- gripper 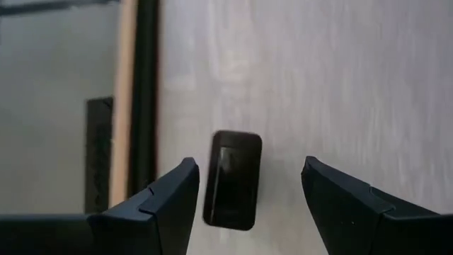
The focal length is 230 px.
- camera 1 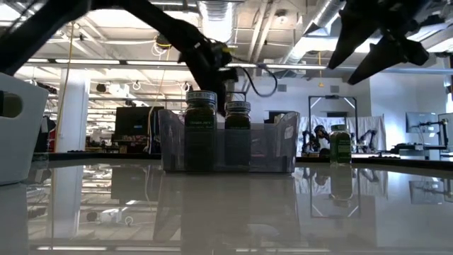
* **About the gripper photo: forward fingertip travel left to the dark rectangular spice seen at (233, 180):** 0.8 inches
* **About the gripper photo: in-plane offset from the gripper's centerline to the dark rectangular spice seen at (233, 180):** left 0.3 inches / down 0.8 inches
